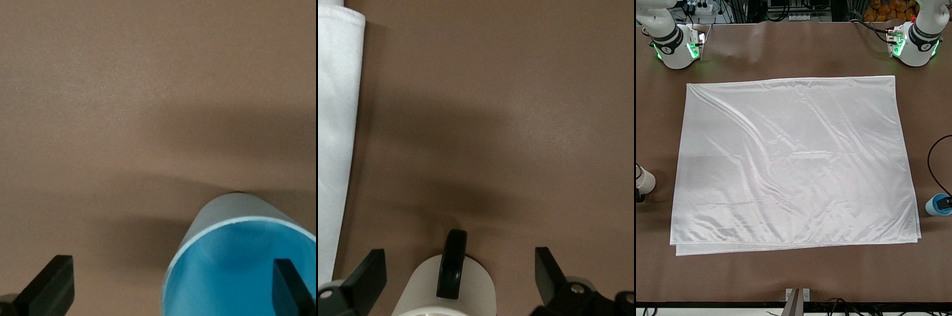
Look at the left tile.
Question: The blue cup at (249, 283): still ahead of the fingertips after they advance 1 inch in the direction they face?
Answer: yes

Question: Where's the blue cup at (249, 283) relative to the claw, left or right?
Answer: right

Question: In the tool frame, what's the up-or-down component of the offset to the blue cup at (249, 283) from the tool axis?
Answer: 1.1 inches down

